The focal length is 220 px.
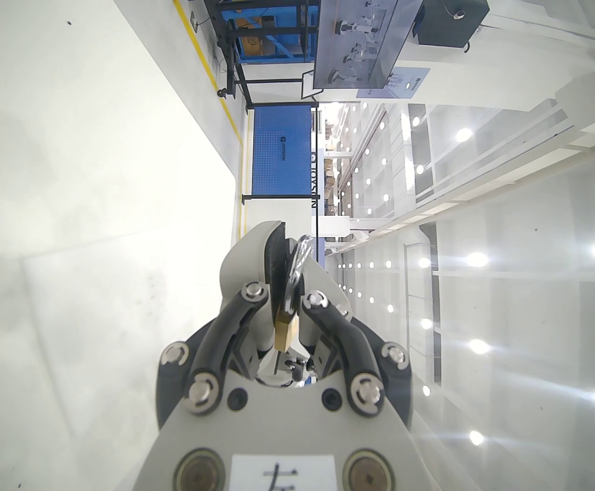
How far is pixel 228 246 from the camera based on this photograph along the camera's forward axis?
69.8 centimetres

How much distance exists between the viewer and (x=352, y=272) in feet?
25.80

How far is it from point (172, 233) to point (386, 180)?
6980 mm

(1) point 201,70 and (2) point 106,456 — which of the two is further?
(1) point 201,70

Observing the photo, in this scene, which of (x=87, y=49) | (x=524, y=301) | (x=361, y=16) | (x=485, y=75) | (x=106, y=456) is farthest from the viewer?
(x=524, y=301)

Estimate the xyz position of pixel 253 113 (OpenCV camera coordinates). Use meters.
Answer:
(-0.532, -2.023, 3.330)

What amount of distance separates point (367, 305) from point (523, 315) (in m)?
4.08

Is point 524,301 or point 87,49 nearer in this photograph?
point 87,49

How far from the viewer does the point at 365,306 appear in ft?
24.53

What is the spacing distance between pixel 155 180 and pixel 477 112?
246.45 inches

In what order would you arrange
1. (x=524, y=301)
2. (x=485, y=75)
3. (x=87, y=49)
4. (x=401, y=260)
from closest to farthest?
(x=87, y=49), (x=485, y=75), (x=524, y=301), (x=401, y=260)

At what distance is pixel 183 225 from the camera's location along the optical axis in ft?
1.35

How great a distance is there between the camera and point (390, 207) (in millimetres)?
6544

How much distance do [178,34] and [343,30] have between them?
4.302ft

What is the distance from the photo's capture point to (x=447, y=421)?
477.5 cm

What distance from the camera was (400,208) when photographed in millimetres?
5991

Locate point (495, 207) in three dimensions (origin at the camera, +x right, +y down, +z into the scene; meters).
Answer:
(4.331, -0.806, 4.415)

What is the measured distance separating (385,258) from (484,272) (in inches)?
105.70

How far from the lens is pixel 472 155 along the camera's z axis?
14.631ft

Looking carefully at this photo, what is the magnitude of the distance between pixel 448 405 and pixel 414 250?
12.606 ft

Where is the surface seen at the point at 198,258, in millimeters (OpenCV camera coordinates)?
(-198, 27, 486)

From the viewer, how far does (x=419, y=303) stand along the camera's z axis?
19.827 ft
